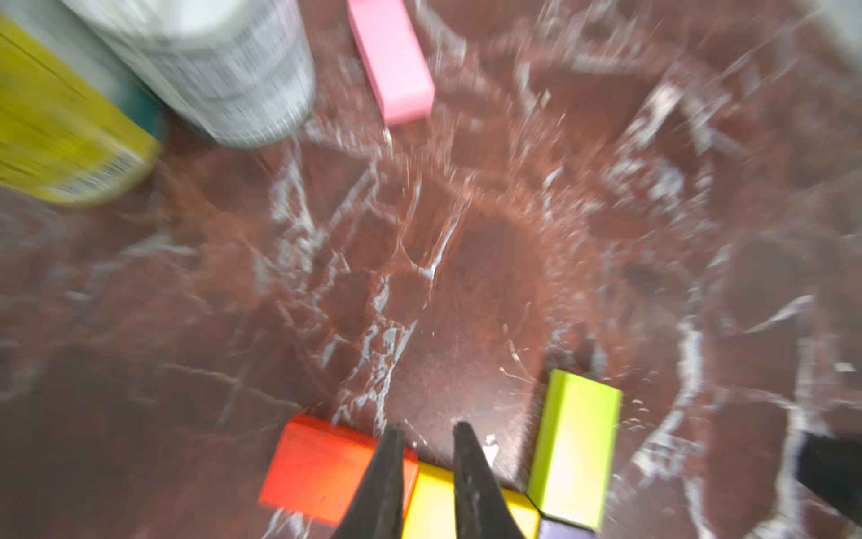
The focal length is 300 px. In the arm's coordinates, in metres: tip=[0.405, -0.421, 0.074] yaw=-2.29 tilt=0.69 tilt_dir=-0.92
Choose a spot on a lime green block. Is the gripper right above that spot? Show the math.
Lime green block: pixel (570, 474)
Where the gripper would land: (410, 401)
Error right in the image ≈ 0.075 m
Error up in the image ≈ -0.030 m
Image right, in the arm's axes = (cos(yaw), sin(yaw)) = (cos(-2.29), sin(-2.29)) = (-0.659, -0.752)
Image up, in the arm's axes = (-sin(yaw), cos(yaw)) = (0.752, -0.659)
Move = error right * image right + error up * image up = 0.075 * (-0.659, -0.752) + (-0.030) * (0.752, -0.659) = (-0.072, -0.037) m
New position = tip + move = (0.405, -0.421) + (-0.072, -0.037) = (0.333, -0.458) m
Distance to move = sqrt((-0.072)^2 + (-0.037)^2) = 0.081 m
Lined up (within 0.02 m)? 0.081 >= 0.02, so no
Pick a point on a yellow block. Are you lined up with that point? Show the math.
Yellow block: pixel (429, 497)
Where the gripper would land: (410, 401)
Error right in the image ≈ 0.008 m
Error up in the image ≈ -0.035 m
Image right, in the arm's axes = (cos(yaw), sin(yaw)) = (cos(-2.29), sin(-2.29)) = (-0.659, -0.752)
Image up, in the arm's axes = (-sin(yaw), cos(yaw)) = (0.752, -0.659)
Move = error right * image right + error up * image up = 0.008 * (-0.659, -0.752) + (-0.035) * (0.752, -0.659) = (-0.032, 0.017) m
New position = tip + move = (0.405, -0.421) + (-0.032, 0.017) = (0.373, -0.404) m
Distance to move = sqrt((-0.032)^2 + 0.017^2) = 0.036 m
Lined up (within 0.02 m)? 0.036 >= 0.02, so no
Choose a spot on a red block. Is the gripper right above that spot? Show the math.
Red block: pixel (321, 459)
Where the gripper would land: (410, 401)
Error right in the image ≈ -0.039 m
Error up in the image ≈ -0.017 m
Image right, in the arm's axes = (cos(yaw), sin(yaw)) = (cos(-2.29), sin(-2.29)) = (-0.659, -0.752)
Image up, in the arm's axes = (-sin(yaw), cos(yaw)) = (0.752, -0.659)
Move = error right * image right + error up * image up = -0.039 * (-0.659, -0.752) + (-0.017) * (0.752, -0.659) = (0.013, 0.041) m
New position = tip + move = (0.405, -0.421) + (0.013, 0.041) = (0.418, -0.380) m
Distance to move = sqrt(0.013^2 + 0.041^2) = 0.043 m
Lined up (within 0.02 m)? 0.043 >= 0.02, so no
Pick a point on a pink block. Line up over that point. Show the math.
Pink block: pixel (393, 59)
Where the gripper would land: (410, 401)
Error right in the image ≈ -0.013 m
Error up in the image ≈ 0.164 m
Image right, in the arm's axes = (cos(yaw), sin(yaw)) = (cos(-2.29), sin(-2.29)) = (-0.659, -0.752)
Image up, in the arm's axes = (-sin(yaw), cos(yaw)) = (0.752, -0.659)
Move = error right * image right + error up * image up = -0.013 * (-0.659, -0.752) + 0.164 * (0.752, -0.659) = (0.132, -0.098) m
New position = tip + move = (0.405, -0.421) + (0.132, -0.098) = (0.537, -0.519) m
Distance to move = sqrt(0.132^2 + (-0.098)^2) = 0.164 m
Already lined up (within 0.02 m)? 0.164 >= 0.02, so no
